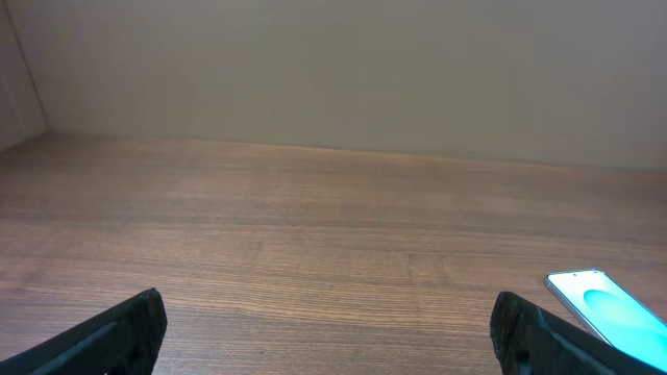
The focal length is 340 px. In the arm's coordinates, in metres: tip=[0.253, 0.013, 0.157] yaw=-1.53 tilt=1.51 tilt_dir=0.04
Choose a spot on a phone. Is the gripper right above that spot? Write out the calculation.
Phone: at (610, 313)
Where the gripper would land: below the image
Error right in the image ≈ 0.267 m
Error up in the image ≈ 0.149 m
Image right, in the arm's axes = (cos(yaw), sin(yaw)) = (cos(-1.53), sin(-1.53)) = (0.041, -0.999)
Image up, in the arm's axes = (-sin(yaw), cos(yaw)) = (0.999, 0.041)
Move = error right · image right + error up · image up = 0.267 · (0.041, -0.999) + 0.149 · (0.999, 0.041) = (0.160, -0.261) m
Goal = tip + move = (0.253, 0.013) + (0.160, -0.261) = (0.413, -0.248) m
Distance to move = √(0.160² + (-0.261)²) = 0.306 m
Lined up (within 0.02 m)? 0.306 ≥ 0.02, so no
